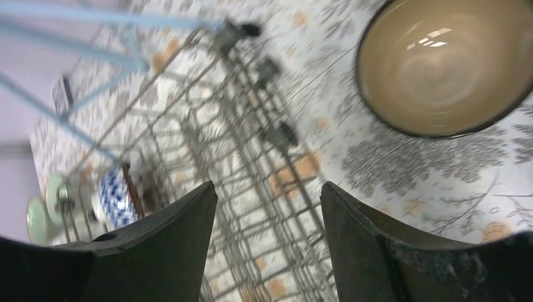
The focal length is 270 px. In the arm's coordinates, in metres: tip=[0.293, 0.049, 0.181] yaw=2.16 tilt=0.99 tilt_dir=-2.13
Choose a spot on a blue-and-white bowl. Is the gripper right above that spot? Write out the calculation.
Blue-and-white bowl: pixel (115, 199)
Where the gripper would land: (355, 169)
Gap right in the image ≈ -0.318 m
Gap up in the image ≈ -0.047 m
Image right, in the arm's axes = (cos(yaw), sin(yaw)) = (cos(2.16), sin(2.16)) = (-0.556, 0.831)
Image up, in the arm's axes = (-sin(yaw), cos(yaw)) = (-0.831, -0.556)
Move = gap right × image right + gap up × image up = -0.318 × (-0.556, 0.831) + (-0.047) × (-0.831, -0.556) = (0.216, -0.238) m
Goal = tip + move = (0.293, 0.049) + (0.216, -0.238) = (0.509, -0.189) m
Length of the move = √(0.216² + (-0.238)²) = 0.321 m
Lined up (within 0.02 m)? 0.321 ≥ 0.02, so no
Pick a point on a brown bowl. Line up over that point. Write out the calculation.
Brown bowl: pixel (445, 58)
Where the gripper would land: (355, 169)
Gap right in the image ≈ 0.085 m
Gap up in the image ≈ 0.104 m
Image right, in the arm's axes = (cos(yaw), sin(yaw)) = (cos(2.16), sin(2.16)) = (-0.556, 0.831)
Image up, in the arm's axes = (-sin(yaw), cos(yaw)) = (-0.831, -0.556)
Move = gap right × image right + gap up × image up = 0.085 × (-0.556, 0.831) + 0.104 × (-0.831, -0.556) = (-0.134, 0.013) m
Goal = tip + move = (0.293, 0.049) + (-0.134, 0.013) = (0.159, 0.062) m
Length of the move = √((-0.134)² + 0.013²) = 0.135 m
Already lined up (within 0.02 m)? 0.135 ≥ 0.02, so no
